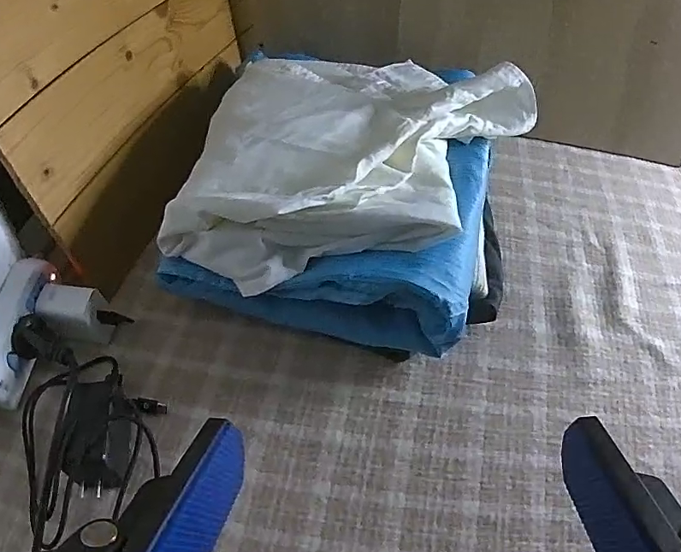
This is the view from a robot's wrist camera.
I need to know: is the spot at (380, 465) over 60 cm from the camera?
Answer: No
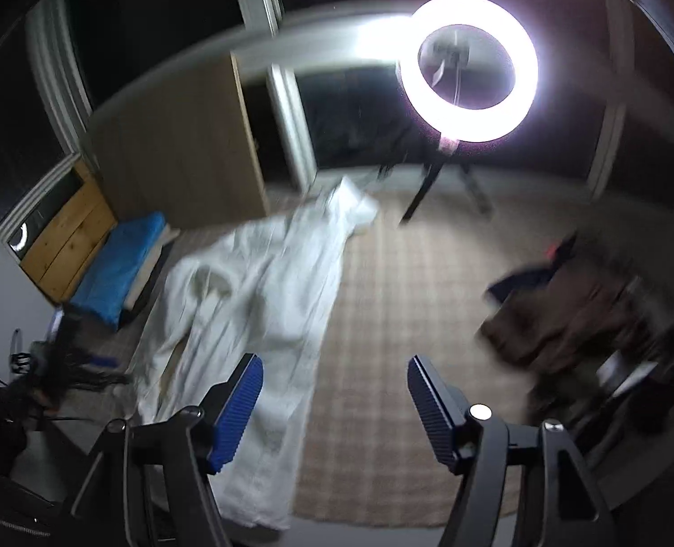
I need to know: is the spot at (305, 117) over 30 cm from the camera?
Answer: Yes
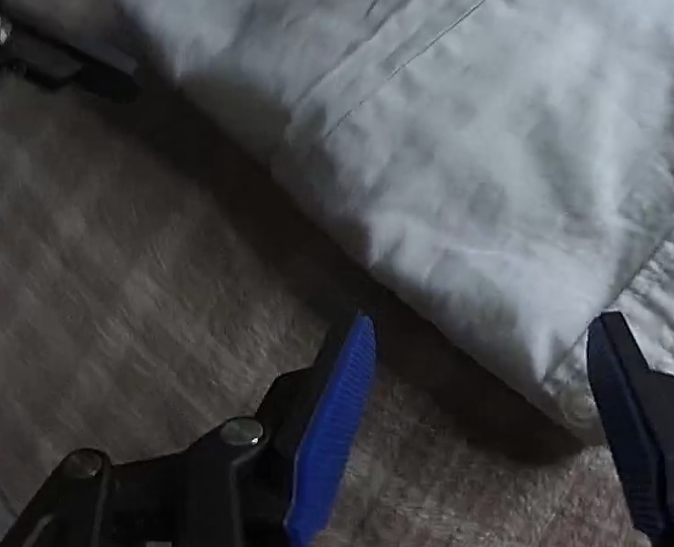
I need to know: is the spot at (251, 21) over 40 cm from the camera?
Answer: No
